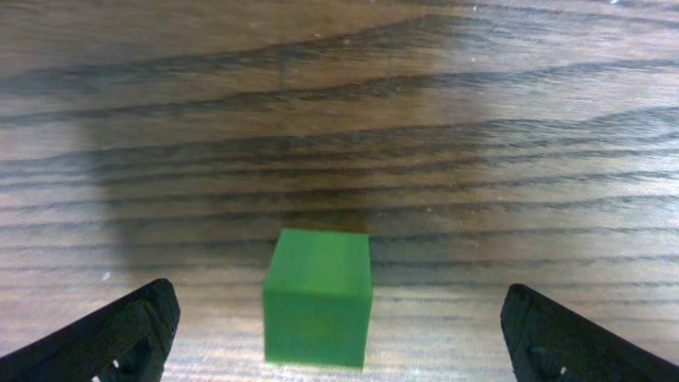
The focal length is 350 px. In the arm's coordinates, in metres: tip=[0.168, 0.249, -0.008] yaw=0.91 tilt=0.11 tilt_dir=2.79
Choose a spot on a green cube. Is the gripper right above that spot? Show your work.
Green cube: pixel (316, 297)
Where the gripper would land: (338, 301)
Error right in the image: about -0.005 m
Error up in the image: about 0.014 m
Image right, in the arm's axes = (cos(yaw), sin(yaw)) = (cos(0.91), sin(0.91)) = (0.614, 0.790)
Image up, in the arm's axes = (-sin(yaw), cos(yaw)) = (-0.790, 0.614)
Move = error right * image right + error up * image up = -0.005 * (0.614, 0.790) + 0.014 * (-0.790, 0.614) = (-0.014, 0.005) m
Goal = tip + move = (0.168, 0.249) + (-0.014, 0.005) = (0.154, 0.254) m
Length of the move = sqrt((-0.014)^2 + 0.005^2) = 0.015 m
Lined up (within 0.02 m)? 0.015 < 0.02, so yes
